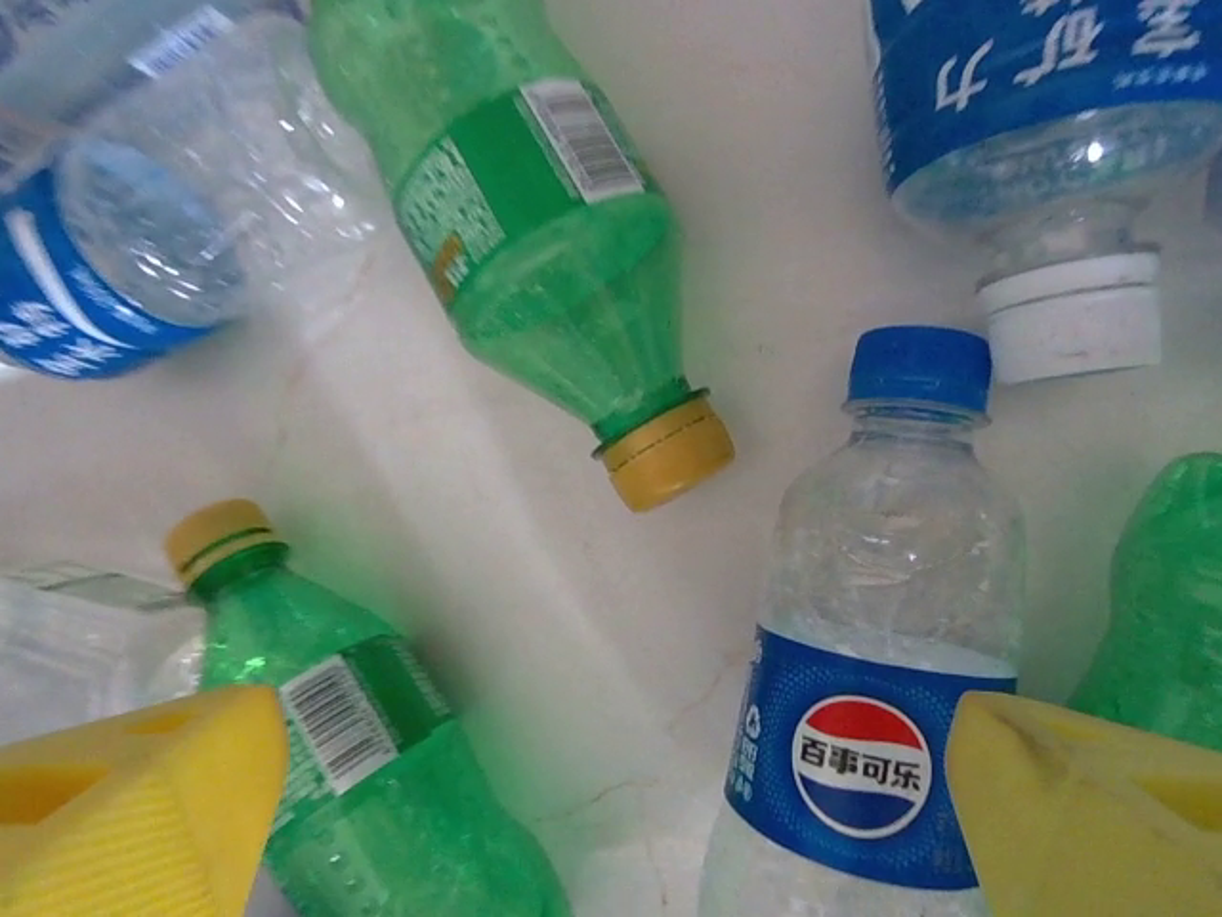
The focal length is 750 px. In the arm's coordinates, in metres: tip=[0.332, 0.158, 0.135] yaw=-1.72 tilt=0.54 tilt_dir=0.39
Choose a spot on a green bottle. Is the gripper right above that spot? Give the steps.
Green bottle: at (392, 830)
Where the gripper would land: (744, 578)
Gap right in the picture ≈ -0.078 m
Gap up in the picture ≈ -0.058 m
Picture right, in the arm's axes = (cos(yaw), sin(yaw)) = (cos(-1.72), sin(-1.72)) = (-0.149, -0.989)
Picture up, in the arm's axes = (-sin(yaw), cos(yaw)) = (0.989, -0.149)
Move = gap right × picture right + gap up × picture up = -0.078 × (-0.149, -0.989) + (-0.058) × (0.989, -0.149) = (-0.046, 0.086) m
Goal = tip + move = (0.332, 0.158) + (-0.046, 0.086) = (0.286, 0.244) m
Distance to move = √((-0.046)² + 0.086²) = 0.098 m
Lined up (within 0.02 m)? 0.098 ≥ 0.02, so no
